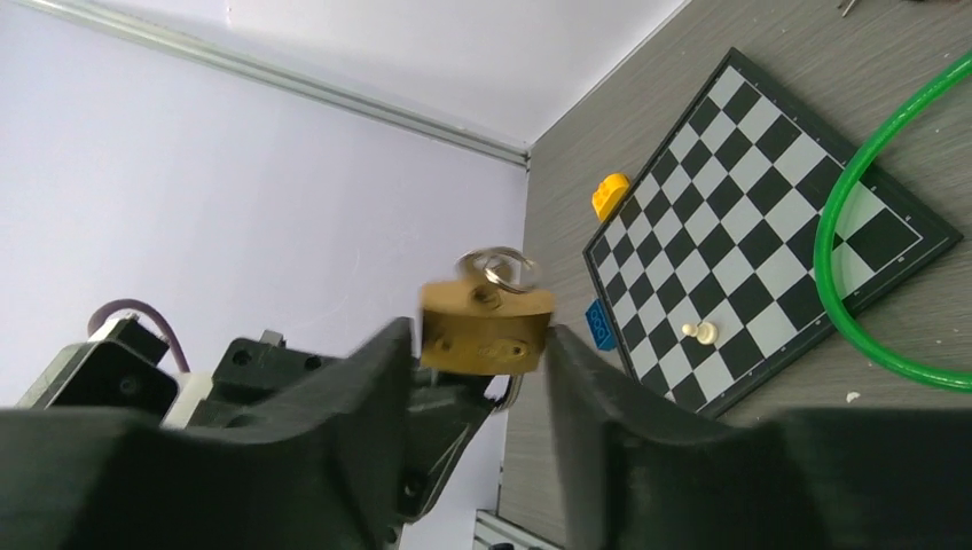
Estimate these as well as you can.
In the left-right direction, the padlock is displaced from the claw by 0.003 m to the right.
